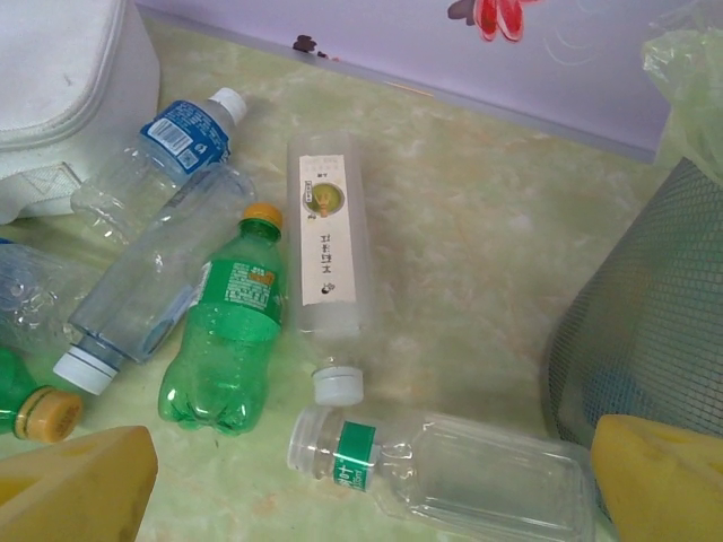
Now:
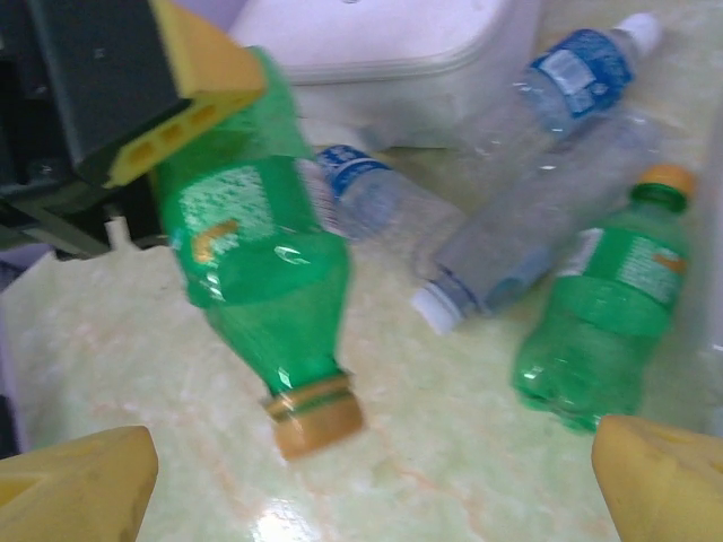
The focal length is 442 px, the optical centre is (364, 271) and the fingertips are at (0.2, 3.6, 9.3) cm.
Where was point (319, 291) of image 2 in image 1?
out of view
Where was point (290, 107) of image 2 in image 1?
out of view
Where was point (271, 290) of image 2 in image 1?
out of view
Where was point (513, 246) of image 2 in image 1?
[150, 293]
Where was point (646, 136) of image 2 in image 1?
[243, 182]
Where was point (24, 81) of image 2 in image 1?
out of view
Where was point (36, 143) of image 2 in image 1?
out of view
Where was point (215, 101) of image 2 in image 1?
out of view
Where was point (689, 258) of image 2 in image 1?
[276, 271]
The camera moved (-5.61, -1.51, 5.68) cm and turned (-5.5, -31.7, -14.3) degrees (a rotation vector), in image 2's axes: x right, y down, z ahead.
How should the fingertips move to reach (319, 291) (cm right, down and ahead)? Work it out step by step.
In image 1: out of view, so can't triangulate
Estimated depth: about 14.3 cm
Right of the camera = (x - centre x) * depth / focal length = (319 - 364) * 14.3 / 442 = -1.5 cm
Down from the camera = (y - centre y) * depth / focal length = (291 - 271) * 14.3 / 442 = 0.6 cm
From the fingertips = (right, down, depth) - fingertips = (-1.5, 0.6, 14.3) - (0.2, 3.6, 9.3) = (-1.7, -3.0, 5.0) cm
Between the fingers? no
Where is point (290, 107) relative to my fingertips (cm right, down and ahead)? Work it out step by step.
In image 1: out of view, so can't triangulate
Estimated depth: about 17.0 cm
Right of the camera = (x - centre x) * depth / focal length = (290 - 364) * 17.0 / 442 = -2.8 cm
Down from the camera = (y - centre y) * depth / focal length = (107 - 271) * 17.0 / 442 = -6.3 cm
From the fingertips = (right, down, depth) - fingertips = (-2.8, -6.3, 17.0) - (0.2, 3.6, 9.3) = (-3.0, -9.9, 7.7) cm
Between the fingers? no
